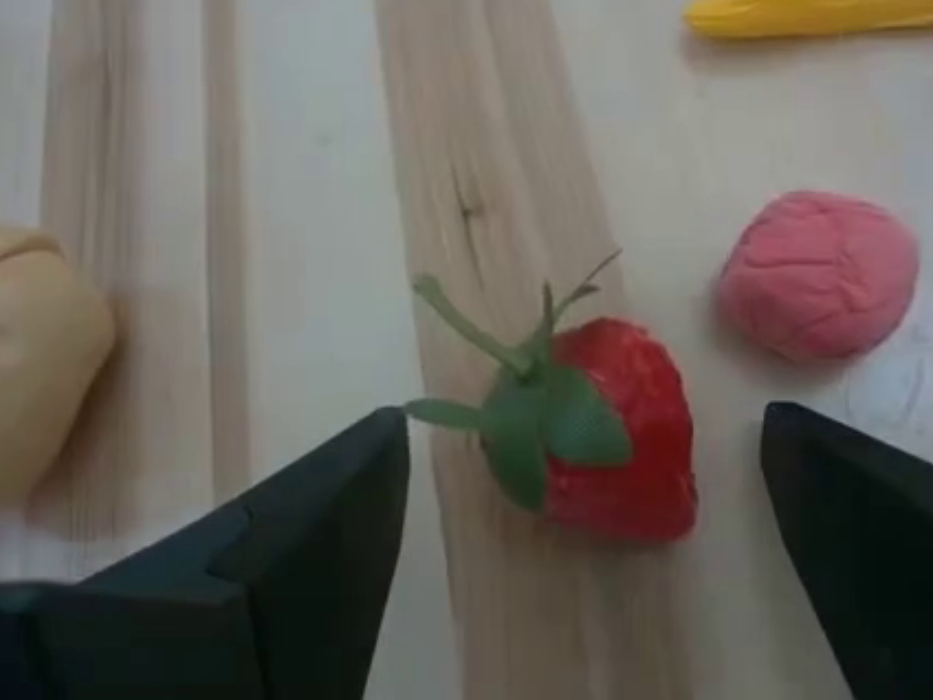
**Question:** Splitting the image with a vertical line between the strawberry located at (584,421) and the pink ball, is the pink ball in the right or left part?
**Answer:** right

**Question:** To nest the pink ball onto the strawberry located at (584,421), which horizontal direction must the pink ball move as the camera sees it: right or left?
**Answer:** left

**Question:** To crop the pink ball out of the photo while keeping the strawberry located at (584,421), which edge should you trim from: bottom or top?
**Answer:** top

